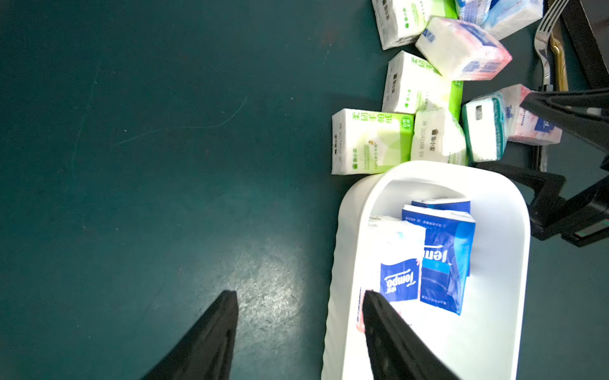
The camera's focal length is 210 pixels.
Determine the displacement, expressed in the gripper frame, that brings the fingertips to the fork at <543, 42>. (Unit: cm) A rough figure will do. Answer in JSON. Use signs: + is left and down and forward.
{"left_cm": -30, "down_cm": -12, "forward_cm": 25}
